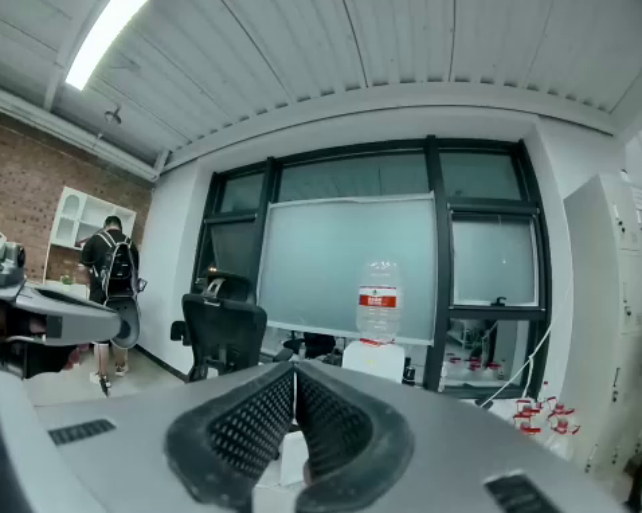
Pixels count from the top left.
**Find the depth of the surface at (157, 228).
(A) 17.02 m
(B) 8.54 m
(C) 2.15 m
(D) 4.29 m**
(C)

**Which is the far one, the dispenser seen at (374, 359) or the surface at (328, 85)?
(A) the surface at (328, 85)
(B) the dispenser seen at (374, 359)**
(A)

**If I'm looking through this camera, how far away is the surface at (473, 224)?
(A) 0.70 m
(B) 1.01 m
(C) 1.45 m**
(C)

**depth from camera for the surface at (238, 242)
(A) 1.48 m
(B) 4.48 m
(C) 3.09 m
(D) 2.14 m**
(D)

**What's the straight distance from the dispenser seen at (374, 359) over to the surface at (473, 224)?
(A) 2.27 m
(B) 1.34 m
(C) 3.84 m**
(B)

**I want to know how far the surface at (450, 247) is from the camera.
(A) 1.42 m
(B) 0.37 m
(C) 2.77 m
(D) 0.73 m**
(A)

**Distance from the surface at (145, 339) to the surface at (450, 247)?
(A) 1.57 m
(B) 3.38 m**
(B)

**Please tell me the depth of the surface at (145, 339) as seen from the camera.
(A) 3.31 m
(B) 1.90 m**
(B)

